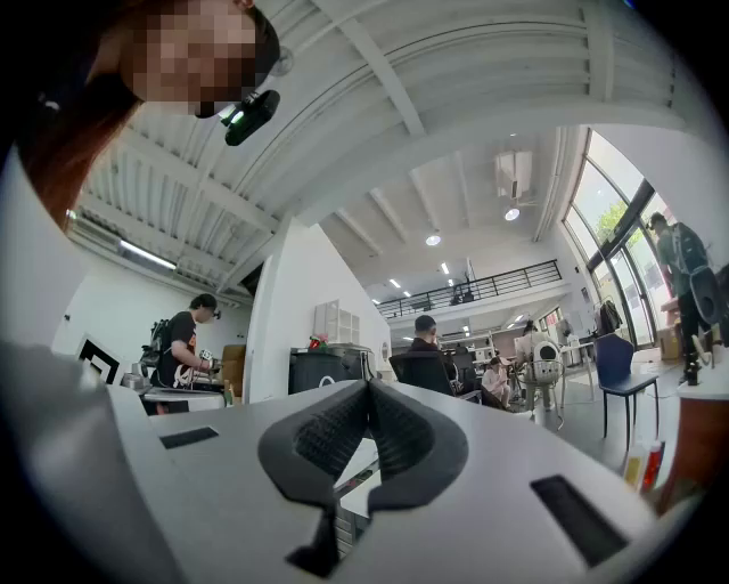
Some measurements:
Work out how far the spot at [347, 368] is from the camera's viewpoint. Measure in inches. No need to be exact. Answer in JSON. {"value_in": 50}
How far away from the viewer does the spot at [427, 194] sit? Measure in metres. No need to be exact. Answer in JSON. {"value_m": 5.03}
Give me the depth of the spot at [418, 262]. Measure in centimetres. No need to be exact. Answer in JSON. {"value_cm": 695}
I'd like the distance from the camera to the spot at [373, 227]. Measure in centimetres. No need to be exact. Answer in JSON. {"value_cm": 655}
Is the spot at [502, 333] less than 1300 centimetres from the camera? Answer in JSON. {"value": true}
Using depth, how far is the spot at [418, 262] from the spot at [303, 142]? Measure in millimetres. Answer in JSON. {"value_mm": 6332}
